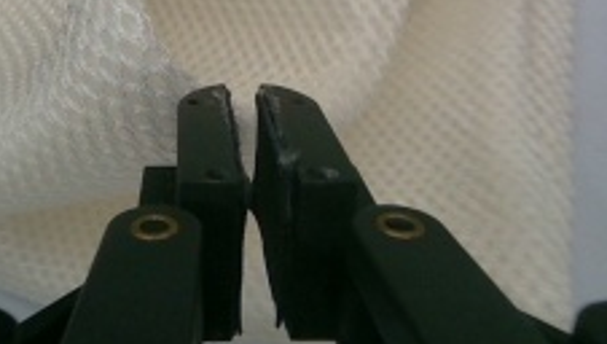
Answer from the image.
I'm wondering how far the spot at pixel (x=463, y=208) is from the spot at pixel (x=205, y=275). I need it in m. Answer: 0.111 m
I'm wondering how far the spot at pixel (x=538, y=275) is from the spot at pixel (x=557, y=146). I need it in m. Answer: 0.038 m
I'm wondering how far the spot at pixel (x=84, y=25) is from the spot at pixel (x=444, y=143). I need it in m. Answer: 0.113 m
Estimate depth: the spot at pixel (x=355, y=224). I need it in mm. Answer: 75 mm
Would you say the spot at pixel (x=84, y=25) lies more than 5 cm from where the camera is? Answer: Yes
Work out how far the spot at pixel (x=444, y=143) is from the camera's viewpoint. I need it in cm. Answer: 18.3 cm
